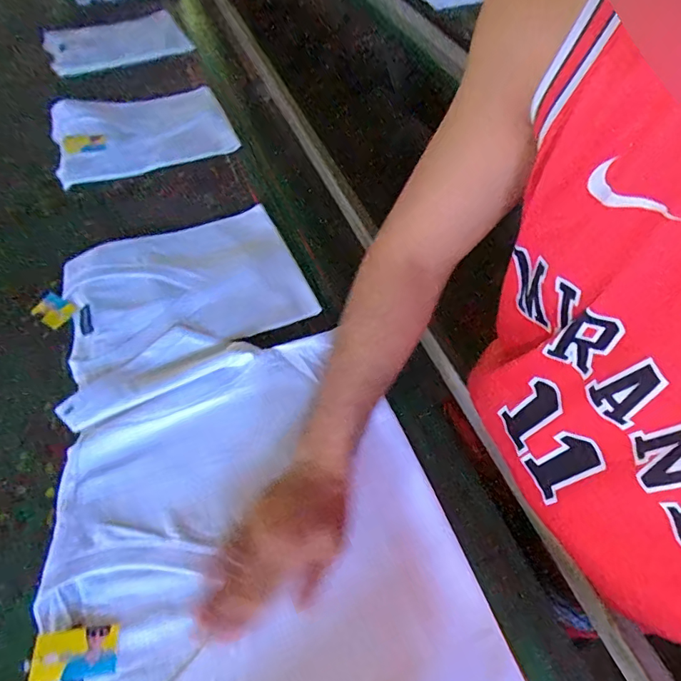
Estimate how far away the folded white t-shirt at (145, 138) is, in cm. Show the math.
Opposite edges: (55, 172), (238, 138)
Real size ≈ 35.0 cm
Size in the image = √((238 - 55)² + (172 - 138)²) = 186 px
Focal length ≈ 470 px
Distance = focal length · real size / size in the image = 470 · 35.0 / 186 = 88.4 cm
